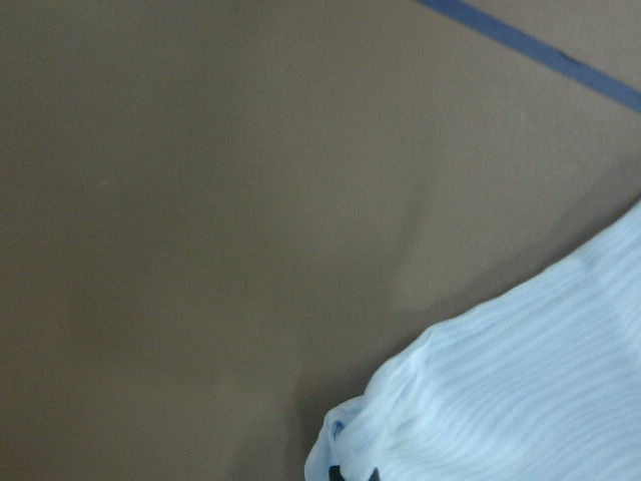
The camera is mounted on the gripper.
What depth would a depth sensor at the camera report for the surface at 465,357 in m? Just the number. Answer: 0.189
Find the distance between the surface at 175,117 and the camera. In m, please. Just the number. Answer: 0.194
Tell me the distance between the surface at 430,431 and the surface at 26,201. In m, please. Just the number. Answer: 0.186
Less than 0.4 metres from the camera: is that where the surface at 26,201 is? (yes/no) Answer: Yes.
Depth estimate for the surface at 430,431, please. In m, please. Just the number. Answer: 0.186
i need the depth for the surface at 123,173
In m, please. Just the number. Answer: 0.191
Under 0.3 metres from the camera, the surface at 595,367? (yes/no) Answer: Yes.
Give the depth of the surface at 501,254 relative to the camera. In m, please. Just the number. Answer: 0.200
